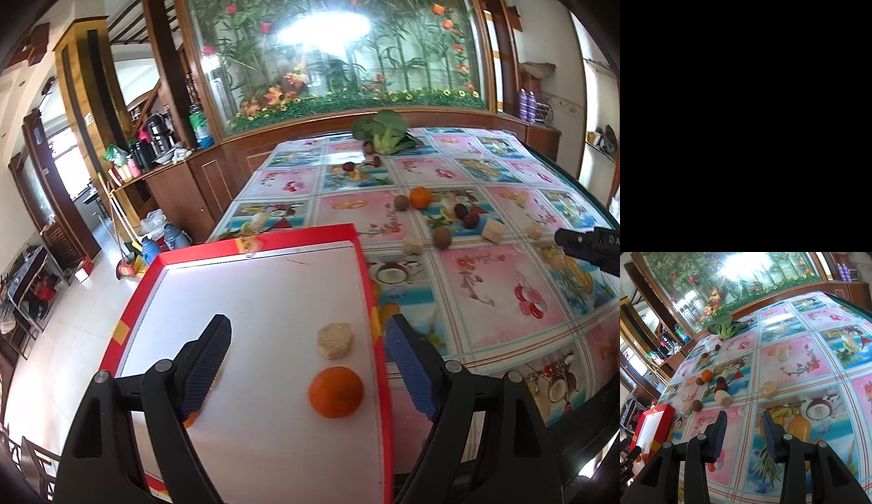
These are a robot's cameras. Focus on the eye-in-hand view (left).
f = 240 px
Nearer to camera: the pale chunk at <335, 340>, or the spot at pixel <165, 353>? the pale chunk at <335, 340>
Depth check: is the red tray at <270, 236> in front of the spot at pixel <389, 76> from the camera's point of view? yes
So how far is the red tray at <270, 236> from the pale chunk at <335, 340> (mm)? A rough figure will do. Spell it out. one hundred forty-two millimetres
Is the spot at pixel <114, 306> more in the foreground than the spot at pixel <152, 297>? no
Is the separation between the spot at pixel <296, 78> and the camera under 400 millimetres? no
